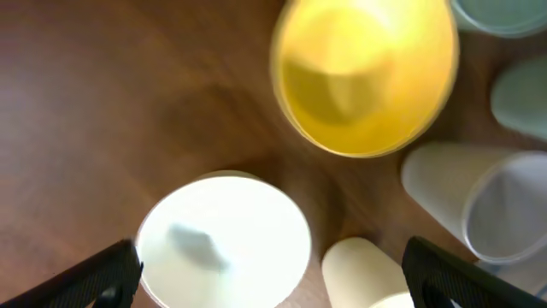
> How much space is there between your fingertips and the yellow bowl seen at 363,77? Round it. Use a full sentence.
The Euclidean distance from the gripper fingertips to the yellow bowl seen at 363,77 is 0.17 metres.
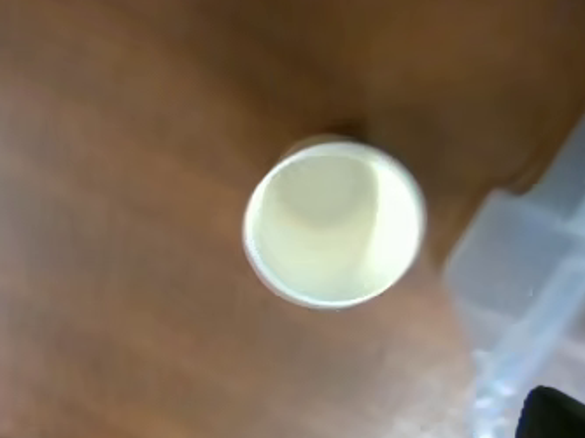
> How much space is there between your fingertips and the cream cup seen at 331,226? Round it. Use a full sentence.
The Euclidean distance from the gripper fingertips to the cream cup seen at 331,226 is 0.24 metres.
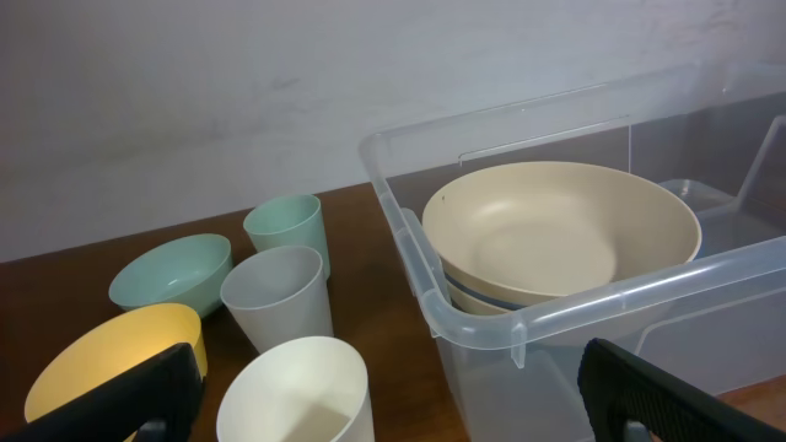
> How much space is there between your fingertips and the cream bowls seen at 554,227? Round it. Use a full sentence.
The Euclidean distance from the gripper fingertips to the cream bowls seen at 554,227 is 0.34 metres.
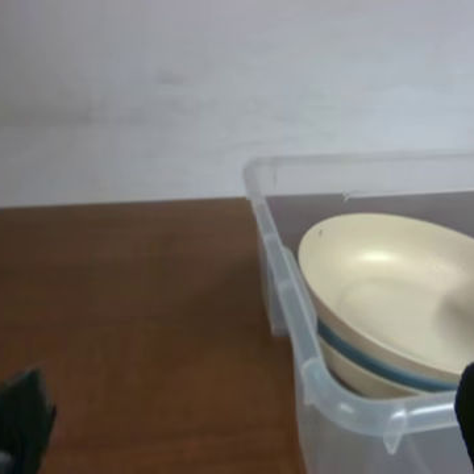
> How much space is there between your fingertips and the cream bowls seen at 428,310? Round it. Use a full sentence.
The Euclidean distance from the gripper fingertips to the cream bowls seen at 428,310 is 0.32 metres.
